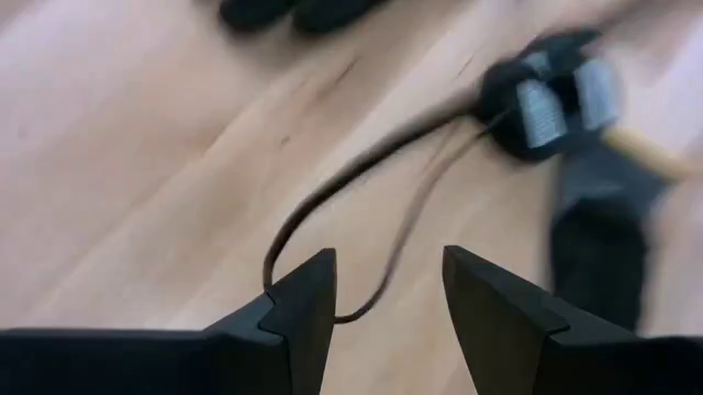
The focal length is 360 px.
Does the small black plug near x=546, y=97 sit on the left-hand side of the gripper in this picture?
=> no
Range to the small black plug near x=546, y=97?
=> 8 inches
